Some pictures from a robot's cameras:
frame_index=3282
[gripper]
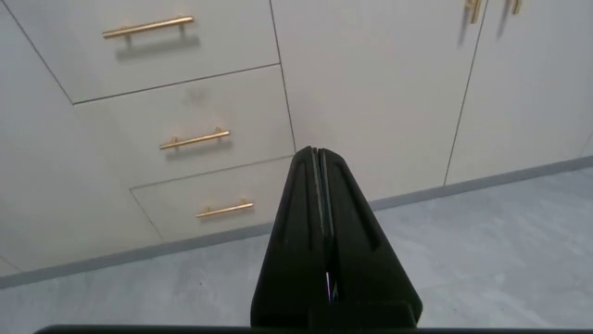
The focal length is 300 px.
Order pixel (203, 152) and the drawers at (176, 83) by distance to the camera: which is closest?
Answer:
The drawers at (176, 83)
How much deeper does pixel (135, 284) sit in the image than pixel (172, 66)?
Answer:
0.319m
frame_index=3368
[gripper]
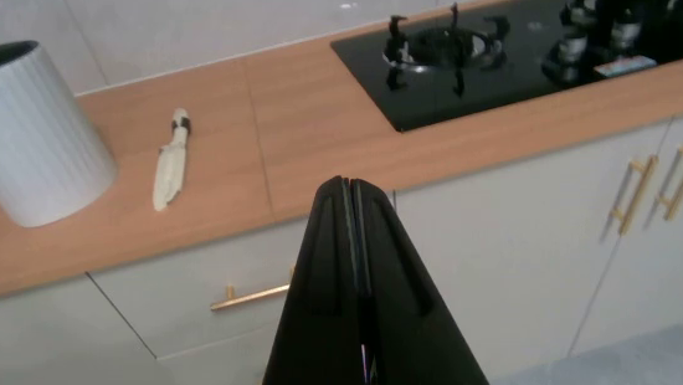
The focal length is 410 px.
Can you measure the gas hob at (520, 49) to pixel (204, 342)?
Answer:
0.680m
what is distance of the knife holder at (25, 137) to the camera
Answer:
0.437m
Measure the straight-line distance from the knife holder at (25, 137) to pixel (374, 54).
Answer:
0.558m
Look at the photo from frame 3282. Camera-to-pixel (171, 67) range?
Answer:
0.518m
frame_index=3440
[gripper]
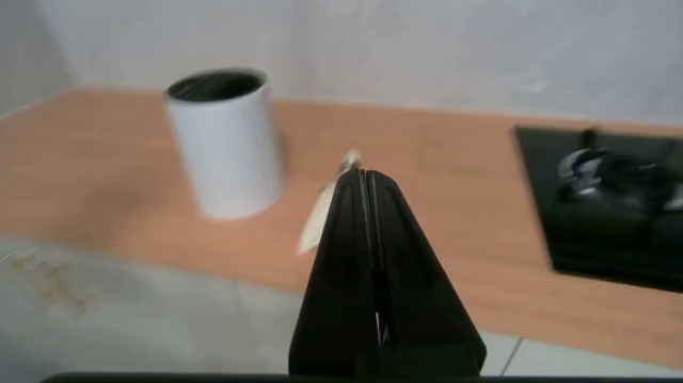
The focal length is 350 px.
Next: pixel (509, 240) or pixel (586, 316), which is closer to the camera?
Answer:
Pixel (586, 316)
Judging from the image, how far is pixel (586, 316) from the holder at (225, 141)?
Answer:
0.471m
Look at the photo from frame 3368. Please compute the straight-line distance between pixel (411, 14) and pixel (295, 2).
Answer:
0.262m
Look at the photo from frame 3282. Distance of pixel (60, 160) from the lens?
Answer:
0.609m
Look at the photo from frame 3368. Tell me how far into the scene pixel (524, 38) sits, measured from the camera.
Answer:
0.728m
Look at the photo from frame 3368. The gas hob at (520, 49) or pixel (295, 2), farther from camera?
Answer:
Pixel (295, 2)
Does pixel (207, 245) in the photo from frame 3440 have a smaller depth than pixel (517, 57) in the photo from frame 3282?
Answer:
Yes
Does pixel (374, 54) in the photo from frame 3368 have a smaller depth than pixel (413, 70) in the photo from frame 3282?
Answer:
No
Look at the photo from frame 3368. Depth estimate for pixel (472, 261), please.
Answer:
0.609m
